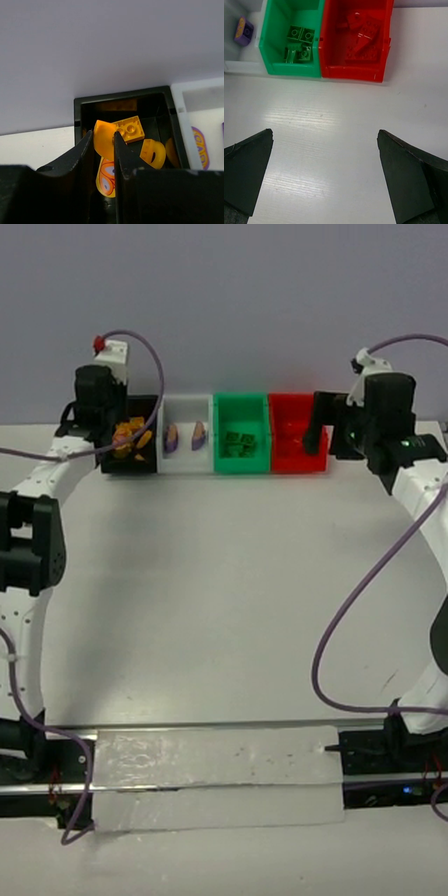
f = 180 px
the green bin at [289, 70] distance from viewpoint (mm): 375
the table at [331, 112] depth estimate (mm): 387
the spot at [417, 139] distance to camera (mm): 348
Euclidean distance the table at [331, 112] to the green bin at [289, 70] (mm): 123
distance camera to the spot at [273, 83] (mm): 422
the spot at [438, 8] camera distance (mm): 373
